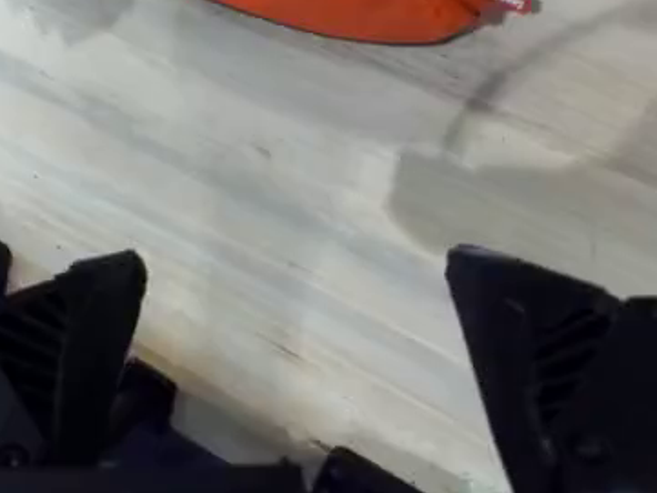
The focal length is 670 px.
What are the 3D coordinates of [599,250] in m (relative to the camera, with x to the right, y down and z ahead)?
(0.147, 0.002, 0.372)

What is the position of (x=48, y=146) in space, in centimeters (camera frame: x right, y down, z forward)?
(-20.9, -7.5, 48.2)

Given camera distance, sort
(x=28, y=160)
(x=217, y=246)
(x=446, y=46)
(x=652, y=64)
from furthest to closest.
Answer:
(x=28, y=160)
(x=217, y=246)
(x=446, y=46)
(x=652, y=64)

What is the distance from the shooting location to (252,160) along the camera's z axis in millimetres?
428

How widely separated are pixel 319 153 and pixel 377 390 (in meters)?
0.161

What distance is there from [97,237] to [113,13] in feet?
0.535

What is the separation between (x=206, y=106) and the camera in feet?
1.405

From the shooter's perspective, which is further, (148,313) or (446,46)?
(148,313)

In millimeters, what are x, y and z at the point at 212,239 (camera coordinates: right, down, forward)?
(-81, -5, 456)

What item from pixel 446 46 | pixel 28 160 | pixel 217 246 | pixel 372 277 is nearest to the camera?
pixel 446 46

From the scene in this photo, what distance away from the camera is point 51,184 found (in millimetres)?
491

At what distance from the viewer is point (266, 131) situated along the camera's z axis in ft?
1.376

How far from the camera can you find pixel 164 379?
1.652 ft

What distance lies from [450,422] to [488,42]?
0.234m

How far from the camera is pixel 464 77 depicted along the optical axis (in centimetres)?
36.9

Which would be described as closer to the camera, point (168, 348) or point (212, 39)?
point (212, 39)

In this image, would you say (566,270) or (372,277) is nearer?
(566,270)

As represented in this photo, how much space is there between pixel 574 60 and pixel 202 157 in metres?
0.233

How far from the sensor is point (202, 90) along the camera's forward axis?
0.426m

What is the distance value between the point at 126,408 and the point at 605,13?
1.295 ft

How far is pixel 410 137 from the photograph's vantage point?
38.9cm

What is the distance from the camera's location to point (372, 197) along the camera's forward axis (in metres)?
0.408

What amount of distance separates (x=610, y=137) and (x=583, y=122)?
15 millimetres
